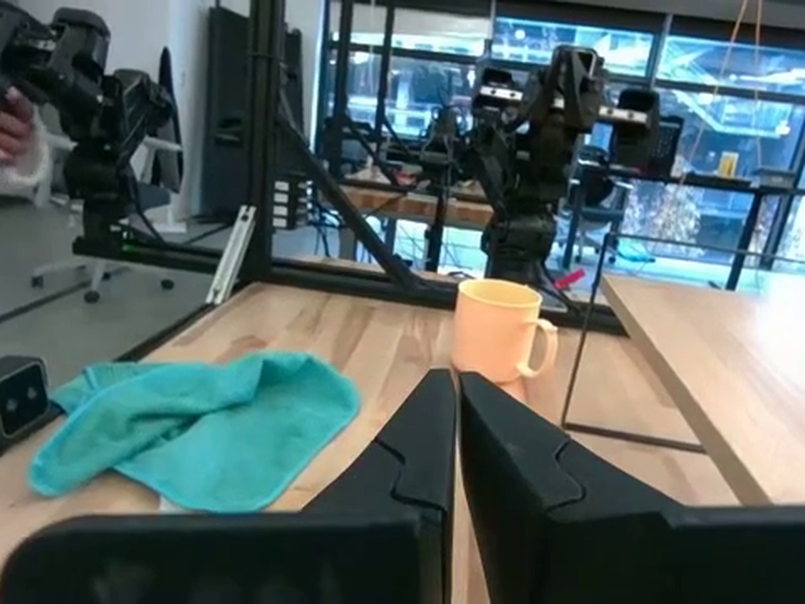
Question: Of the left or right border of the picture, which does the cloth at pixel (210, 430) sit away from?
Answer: right

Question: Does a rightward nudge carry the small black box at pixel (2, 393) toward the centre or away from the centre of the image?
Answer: toward the centre

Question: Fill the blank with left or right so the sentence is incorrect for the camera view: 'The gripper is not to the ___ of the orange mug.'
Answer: left

